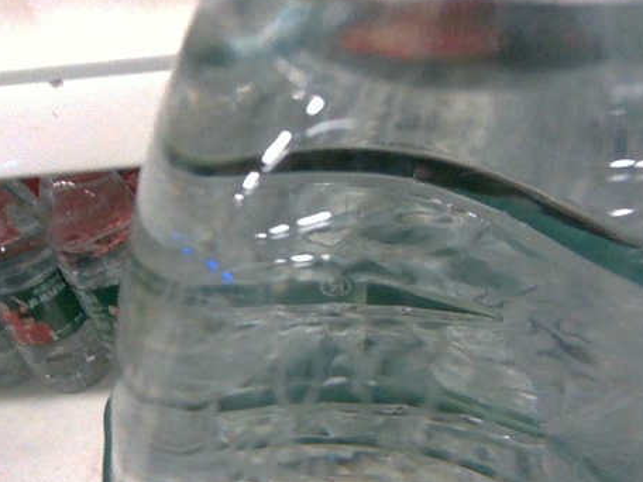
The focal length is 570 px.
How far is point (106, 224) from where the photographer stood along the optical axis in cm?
35.1

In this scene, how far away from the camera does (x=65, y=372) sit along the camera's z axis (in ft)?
1.405

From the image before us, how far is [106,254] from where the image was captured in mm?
359

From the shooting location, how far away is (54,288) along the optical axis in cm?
39.0

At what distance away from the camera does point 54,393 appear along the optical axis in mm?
448

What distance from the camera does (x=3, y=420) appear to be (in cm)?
43.2

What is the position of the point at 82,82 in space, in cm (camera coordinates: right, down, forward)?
(-7.1, -4.7, 16.8)

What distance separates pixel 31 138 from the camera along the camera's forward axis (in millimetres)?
175

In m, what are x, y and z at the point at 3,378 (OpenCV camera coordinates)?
(-0.256, 0.111, 0.449)

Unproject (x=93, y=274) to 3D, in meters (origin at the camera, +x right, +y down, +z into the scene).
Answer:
(-0.148, 0.022, 0.364)

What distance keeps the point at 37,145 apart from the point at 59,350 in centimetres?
28.1

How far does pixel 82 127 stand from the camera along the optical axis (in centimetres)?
17.3

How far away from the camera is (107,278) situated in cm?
36.7
